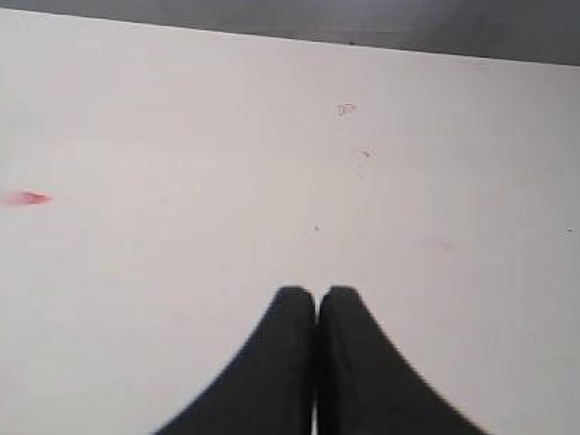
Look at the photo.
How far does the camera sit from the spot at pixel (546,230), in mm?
464 mm
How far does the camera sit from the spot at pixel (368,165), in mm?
507 mm
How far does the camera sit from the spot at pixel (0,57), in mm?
582 mm
